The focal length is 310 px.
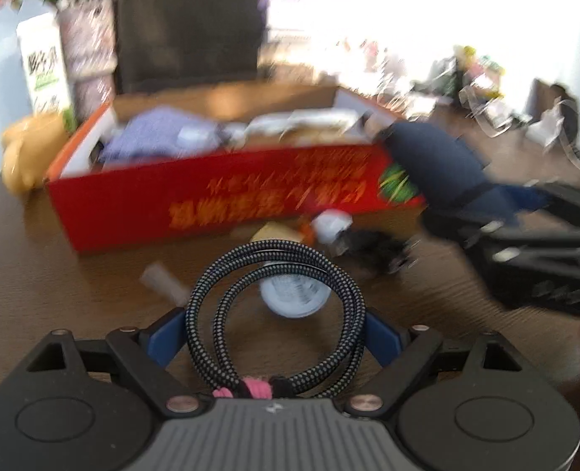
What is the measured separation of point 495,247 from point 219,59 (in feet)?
1.738

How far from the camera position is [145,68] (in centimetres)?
45.5

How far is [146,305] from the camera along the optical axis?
0.591ft

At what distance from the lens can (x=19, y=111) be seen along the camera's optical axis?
470mm

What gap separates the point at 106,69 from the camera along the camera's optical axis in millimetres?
431

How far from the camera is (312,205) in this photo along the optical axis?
24.5cm

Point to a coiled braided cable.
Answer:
(220, 318)

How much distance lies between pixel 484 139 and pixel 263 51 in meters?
0.457

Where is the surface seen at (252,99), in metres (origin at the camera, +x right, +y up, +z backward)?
(-0.049, 0.181, -0.390)

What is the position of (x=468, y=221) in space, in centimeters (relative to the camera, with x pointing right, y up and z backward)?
(9.1, 0.7, -14.2)

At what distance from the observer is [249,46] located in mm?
482

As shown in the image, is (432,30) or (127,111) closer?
(127,111)

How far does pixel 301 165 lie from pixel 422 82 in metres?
0.725

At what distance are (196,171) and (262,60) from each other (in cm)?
43.2

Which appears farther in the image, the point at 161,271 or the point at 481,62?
the point at 481,62

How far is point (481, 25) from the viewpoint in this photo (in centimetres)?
64.9

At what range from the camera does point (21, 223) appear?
236 mm

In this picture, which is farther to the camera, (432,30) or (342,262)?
(432,30)
